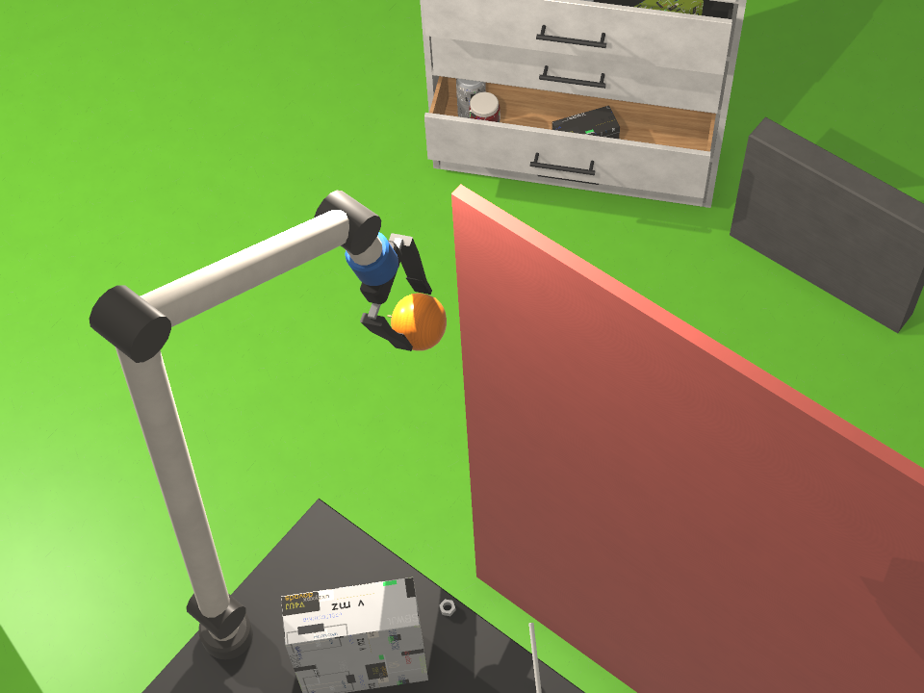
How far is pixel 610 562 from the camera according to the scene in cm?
264.4

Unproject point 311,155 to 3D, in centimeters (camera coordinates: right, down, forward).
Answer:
(-36.0, -45.6, 374.9)

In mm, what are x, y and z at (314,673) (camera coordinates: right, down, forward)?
(-189, 418, 2007)

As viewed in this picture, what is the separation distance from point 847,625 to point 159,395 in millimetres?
1122

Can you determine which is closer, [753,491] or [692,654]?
[753,491]

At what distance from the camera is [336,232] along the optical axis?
1743 millimetres

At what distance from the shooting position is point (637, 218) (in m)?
3.623

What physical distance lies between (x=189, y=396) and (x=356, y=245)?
1.720 meters

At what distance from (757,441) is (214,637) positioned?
0.762 metres

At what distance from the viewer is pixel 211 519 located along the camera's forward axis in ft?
10.704

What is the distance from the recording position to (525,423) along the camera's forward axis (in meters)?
2.457

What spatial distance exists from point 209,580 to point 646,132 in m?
1.902

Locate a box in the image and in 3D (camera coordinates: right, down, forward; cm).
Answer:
[355, 637], at (-13.0, 35.7, 192.3)

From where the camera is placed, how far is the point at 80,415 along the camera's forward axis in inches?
133.92

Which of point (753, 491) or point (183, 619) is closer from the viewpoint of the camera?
point (753, 491)

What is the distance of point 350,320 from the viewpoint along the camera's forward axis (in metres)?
3.503

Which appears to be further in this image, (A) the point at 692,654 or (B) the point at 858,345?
(B) the point at 858,345

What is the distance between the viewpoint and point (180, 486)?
173.5 cm
